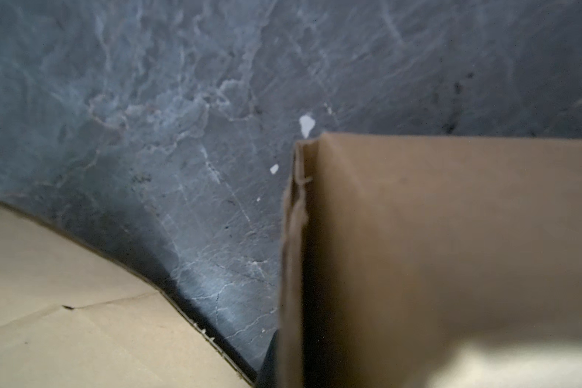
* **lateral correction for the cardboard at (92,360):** left
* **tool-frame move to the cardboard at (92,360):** left: 9.3 cm / down: 2.5 cm / forward: 1.2 cm
